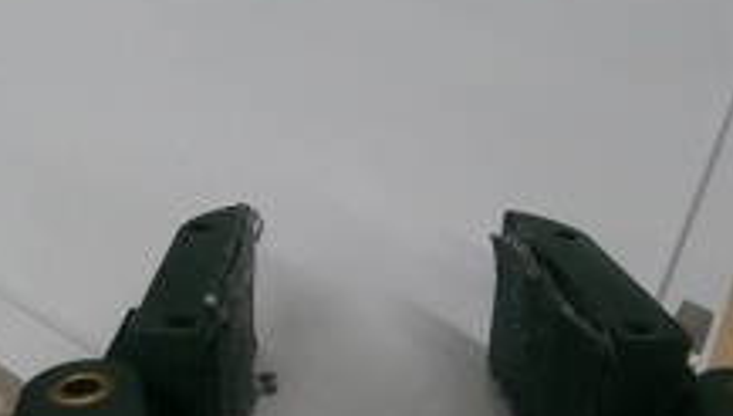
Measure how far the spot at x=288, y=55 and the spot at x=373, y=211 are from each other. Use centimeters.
That's roughly 5.1 centimeters.

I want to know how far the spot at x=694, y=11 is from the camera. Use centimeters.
19.0 centimeters or so.

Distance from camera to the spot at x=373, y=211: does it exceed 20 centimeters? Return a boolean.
false

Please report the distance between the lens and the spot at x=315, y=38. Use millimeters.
The spot at x=315, y=38 sits about 173 millimeters away.

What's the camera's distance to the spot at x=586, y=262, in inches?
Its depth is about 3.3 inches.

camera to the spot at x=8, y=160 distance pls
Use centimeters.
It's about 13.7 centimeters away.

